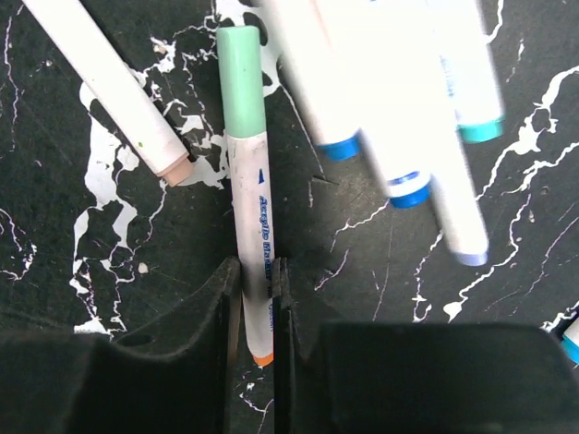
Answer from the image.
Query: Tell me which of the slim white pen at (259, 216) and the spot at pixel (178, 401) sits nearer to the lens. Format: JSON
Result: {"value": "spot at pixel (178, 401)"}
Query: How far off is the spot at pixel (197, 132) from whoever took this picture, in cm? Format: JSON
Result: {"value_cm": 13}
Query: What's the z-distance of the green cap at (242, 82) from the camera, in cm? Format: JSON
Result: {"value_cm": 11}
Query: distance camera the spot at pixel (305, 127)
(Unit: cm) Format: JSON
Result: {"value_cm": 13}
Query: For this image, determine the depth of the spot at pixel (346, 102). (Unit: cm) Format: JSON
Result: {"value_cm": 12}
